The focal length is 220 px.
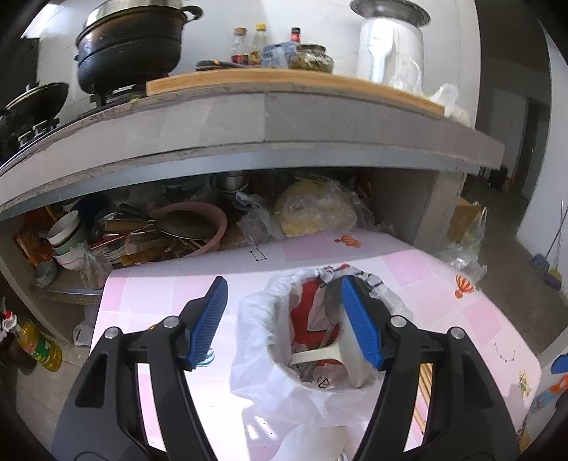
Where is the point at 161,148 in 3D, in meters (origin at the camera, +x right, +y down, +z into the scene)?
(-0.138, -0.085, 0.203)

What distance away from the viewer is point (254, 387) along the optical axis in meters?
0.109

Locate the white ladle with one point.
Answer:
(349, 358)

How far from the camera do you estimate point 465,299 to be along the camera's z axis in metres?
0.310

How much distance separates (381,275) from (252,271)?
9.51 inches

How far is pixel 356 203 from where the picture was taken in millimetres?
589

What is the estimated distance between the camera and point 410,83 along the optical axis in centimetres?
34.9

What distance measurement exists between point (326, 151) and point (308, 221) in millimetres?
216

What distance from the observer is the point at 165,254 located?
425 millimetres

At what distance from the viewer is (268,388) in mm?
102

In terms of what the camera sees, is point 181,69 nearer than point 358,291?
No

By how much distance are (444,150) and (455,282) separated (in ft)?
0.909

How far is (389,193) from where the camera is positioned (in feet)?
1.853

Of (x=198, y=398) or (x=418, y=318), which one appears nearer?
(x=198, y=398)

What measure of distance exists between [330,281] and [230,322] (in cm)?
19.8

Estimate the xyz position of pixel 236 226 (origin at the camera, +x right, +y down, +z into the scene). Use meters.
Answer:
(-0.127, 0.002, 0.552)

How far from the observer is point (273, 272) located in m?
0.374
